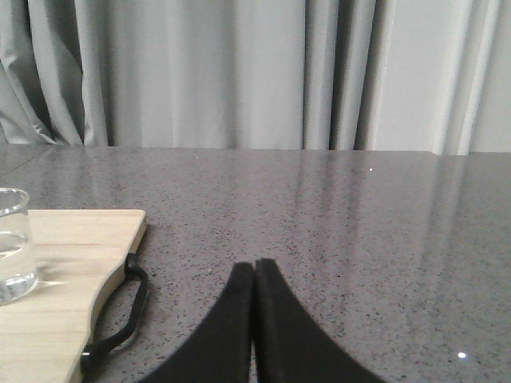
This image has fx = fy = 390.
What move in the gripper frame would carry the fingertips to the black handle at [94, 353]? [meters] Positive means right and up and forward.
(-0.087, -0.087, 0.067)
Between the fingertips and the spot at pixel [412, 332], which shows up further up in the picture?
the fingertips
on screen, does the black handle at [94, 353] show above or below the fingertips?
below
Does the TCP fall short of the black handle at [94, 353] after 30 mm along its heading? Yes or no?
yes
